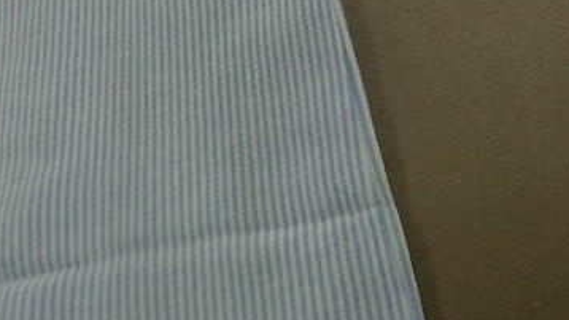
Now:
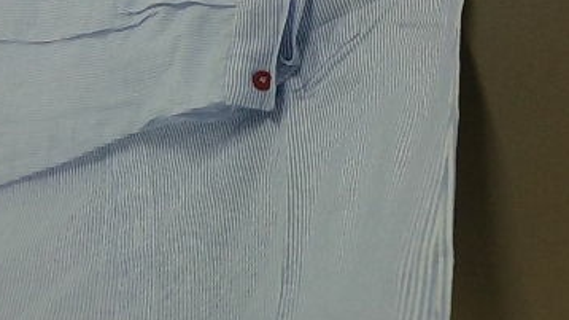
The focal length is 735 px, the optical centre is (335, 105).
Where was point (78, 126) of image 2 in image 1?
out of view
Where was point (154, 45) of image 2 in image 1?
out of view
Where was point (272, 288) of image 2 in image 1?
out of view
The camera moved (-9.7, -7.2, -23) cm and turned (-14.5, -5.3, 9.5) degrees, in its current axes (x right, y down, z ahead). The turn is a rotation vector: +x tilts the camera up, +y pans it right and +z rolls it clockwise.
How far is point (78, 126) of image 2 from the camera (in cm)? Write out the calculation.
In image 1: out of view, so can't triangulate
Depth ≈ 52.8 cm
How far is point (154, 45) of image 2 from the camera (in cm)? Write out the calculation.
In image 1: out of view, so can't triangulate
Depth ≈ 51.8 cm
